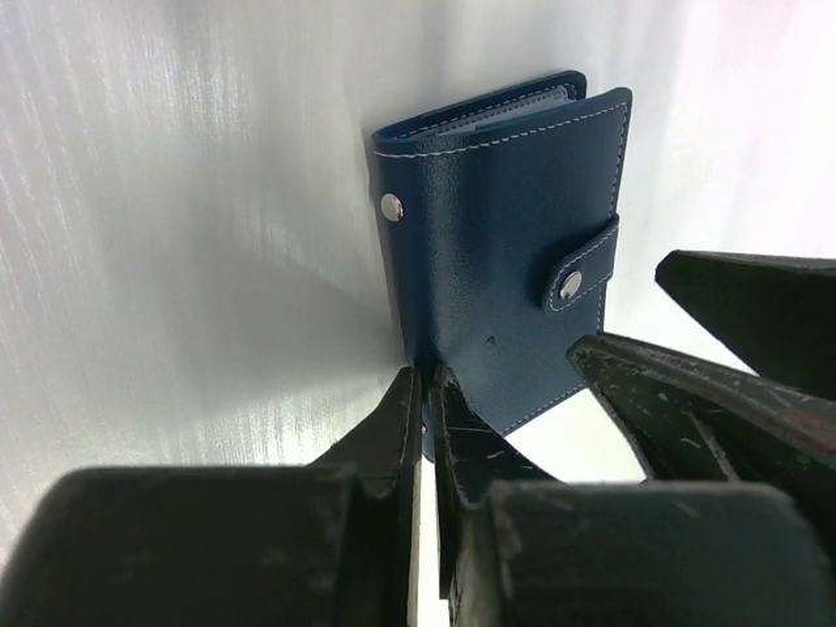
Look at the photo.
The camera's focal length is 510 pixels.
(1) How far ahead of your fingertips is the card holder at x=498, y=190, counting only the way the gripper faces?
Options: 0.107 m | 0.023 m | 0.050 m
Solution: 0.023 m
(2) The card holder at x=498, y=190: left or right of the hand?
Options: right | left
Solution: right
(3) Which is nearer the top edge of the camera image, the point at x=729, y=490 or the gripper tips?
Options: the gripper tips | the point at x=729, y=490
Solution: the gripper tips
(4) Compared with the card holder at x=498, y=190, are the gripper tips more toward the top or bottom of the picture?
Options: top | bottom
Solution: bottom
